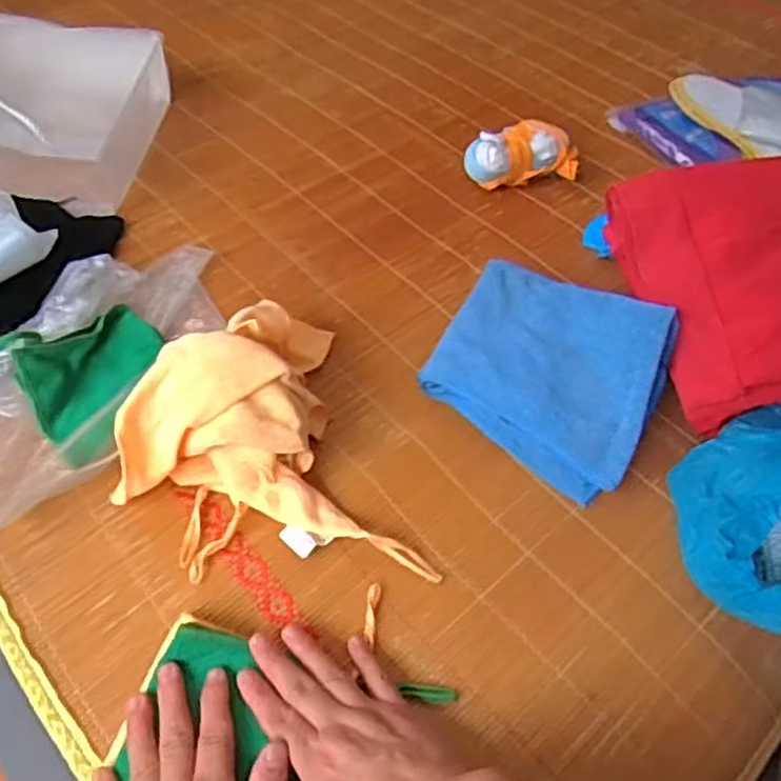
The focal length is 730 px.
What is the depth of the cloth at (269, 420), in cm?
53.0
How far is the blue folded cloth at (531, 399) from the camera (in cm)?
60.1
